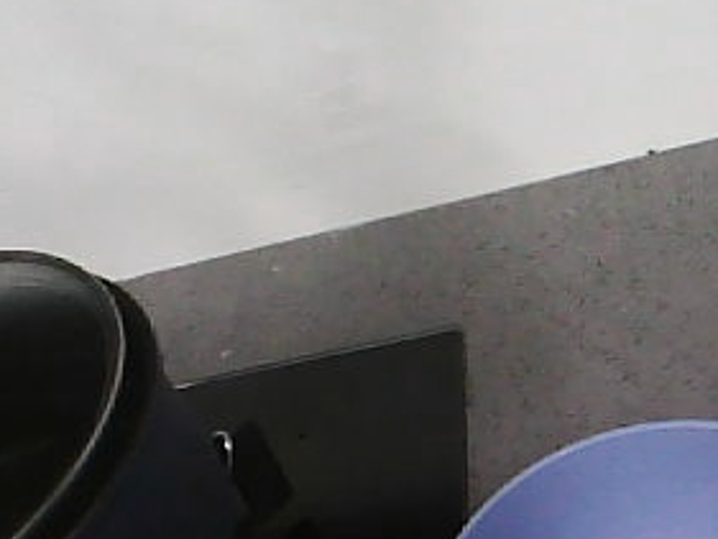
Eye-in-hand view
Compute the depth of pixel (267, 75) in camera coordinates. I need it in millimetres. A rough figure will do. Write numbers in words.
six hundred twenty-two millimetres

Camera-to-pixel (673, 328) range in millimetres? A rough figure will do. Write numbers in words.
five hundred forty-one millimetres

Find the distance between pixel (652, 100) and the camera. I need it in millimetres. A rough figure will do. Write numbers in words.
six hundred twenty-three millimetres

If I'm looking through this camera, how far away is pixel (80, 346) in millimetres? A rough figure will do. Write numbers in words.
four hundred fourteen millimetres

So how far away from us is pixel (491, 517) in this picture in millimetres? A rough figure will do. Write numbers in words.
four hundred eleven millimetres

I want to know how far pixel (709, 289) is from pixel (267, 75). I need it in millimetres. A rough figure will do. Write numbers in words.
two hundred thirty-seven millimetres

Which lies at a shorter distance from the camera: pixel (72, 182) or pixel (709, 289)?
pixel (709, 289)

